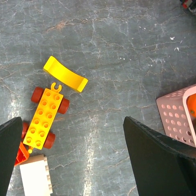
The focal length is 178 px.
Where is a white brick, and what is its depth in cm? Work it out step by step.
Location: (35, 177)
Endpoints: (21, 179), (49, 174)
Span in pixels = sqrt((49 - 21)**2 + (179 - 174)**2) = 28 px
True span ~ 4.3 cm
Depth = focal length * true span / span in pixels = 178 * 4.3 / 28 = 27.3 cm
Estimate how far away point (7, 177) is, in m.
0.114
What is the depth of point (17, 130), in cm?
13.5
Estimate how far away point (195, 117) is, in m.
0.342
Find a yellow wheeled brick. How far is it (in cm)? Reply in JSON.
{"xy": [46, 114], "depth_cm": 28.5}
